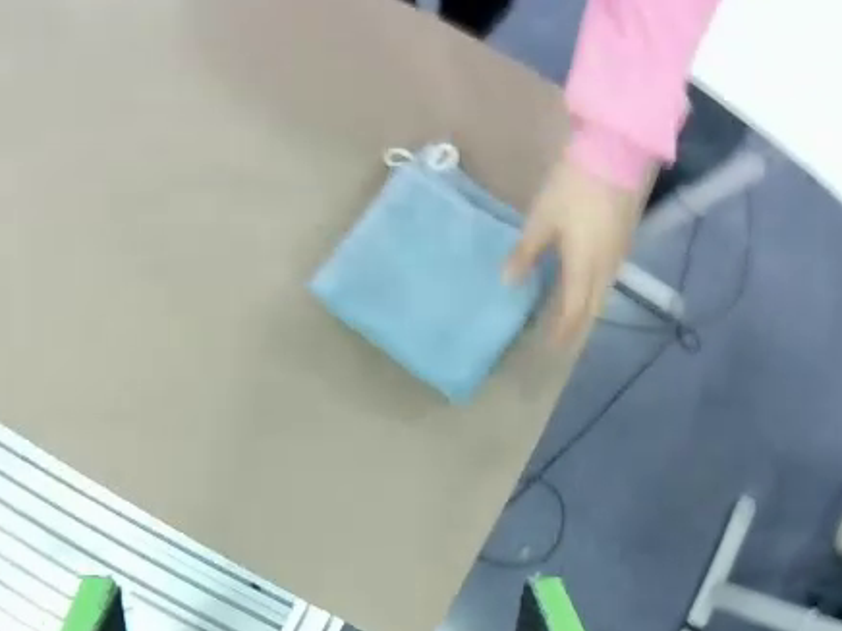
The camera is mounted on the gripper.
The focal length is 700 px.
Prompt: Confirm or deny: the towel at [410, 280] is wider than 7 cm.
Response: yes

